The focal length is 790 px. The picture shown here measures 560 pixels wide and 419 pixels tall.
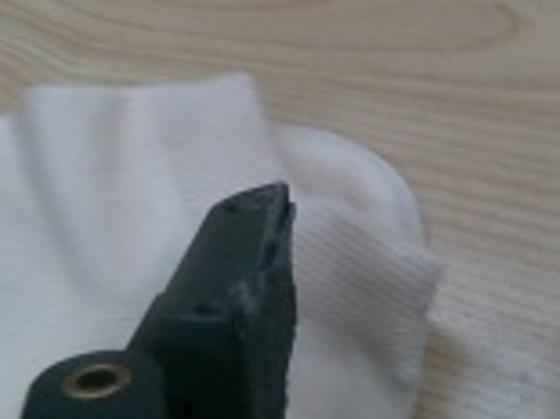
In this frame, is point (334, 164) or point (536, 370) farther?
point (334, 164)

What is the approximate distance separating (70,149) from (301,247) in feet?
0.195

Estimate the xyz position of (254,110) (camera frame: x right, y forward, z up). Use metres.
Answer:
(-0.004, 0.151, 0.019)

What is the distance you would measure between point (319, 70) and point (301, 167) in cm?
2.6

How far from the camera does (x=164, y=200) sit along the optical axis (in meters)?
0.141

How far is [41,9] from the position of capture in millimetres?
199

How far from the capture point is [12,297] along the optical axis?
14.1 centimetres

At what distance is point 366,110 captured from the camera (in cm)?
15.8

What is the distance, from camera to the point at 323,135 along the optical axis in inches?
6.17

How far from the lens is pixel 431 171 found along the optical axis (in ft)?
0.483

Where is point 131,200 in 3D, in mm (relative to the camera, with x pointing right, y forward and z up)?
(-25, 143, 2)

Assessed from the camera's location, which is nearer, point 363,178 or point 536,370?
point 536,370

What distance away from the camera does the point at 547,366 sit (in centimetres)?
12.4

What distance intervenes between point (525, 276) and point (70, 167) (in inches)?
3.32

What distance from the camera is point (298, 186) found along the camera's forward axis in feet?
0.469

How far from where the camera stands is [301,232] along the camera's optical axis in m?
0.114

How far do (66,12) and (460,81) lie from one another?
0.324 feet

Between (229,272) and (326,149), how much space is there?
0.080 metres

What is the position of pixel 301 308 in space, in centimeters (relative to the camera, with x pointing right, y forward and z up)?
(0.4, 11.6, -1.5)

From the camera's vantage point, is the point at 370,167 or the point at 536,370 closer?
the point at 536,370

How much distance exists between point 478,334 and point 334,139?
0.049 metres
